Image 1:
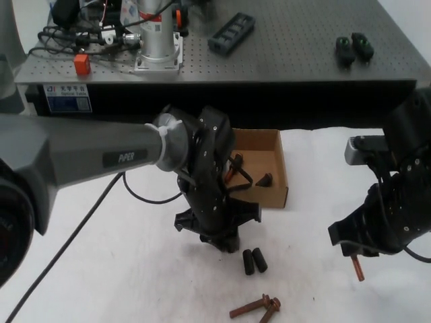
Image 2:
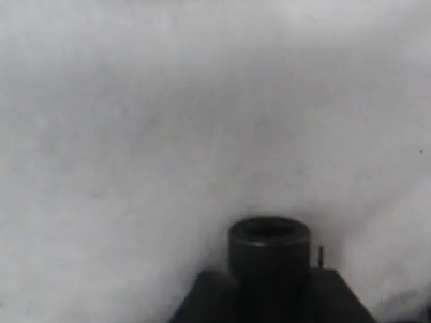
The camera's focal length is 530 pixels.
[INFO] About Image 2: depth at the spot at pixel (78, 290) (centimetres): 11.3
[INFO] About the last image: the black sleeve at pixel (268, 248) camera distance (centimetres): 10.3
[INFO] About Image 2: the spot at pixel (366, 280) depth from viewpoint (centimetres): 13.3
